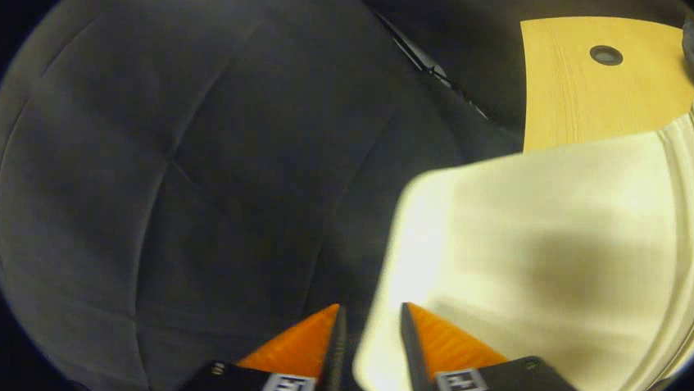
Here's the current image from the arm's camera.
The actual distance between point x=562, y=110 and point x=315, y=292 is close to 61.3 cm.
Out of the light wooden tabletop located at x=575, y=99 and point x=260, y=93, the one further from the camera is point x=260, y=93.
The estimated distance from point x=335, y=298 to the light wooden tabletop located at x=575, y=99 is 66.0 cm.
From where the picture was taken, point x=392, y=61 is about 56.0 cm away.
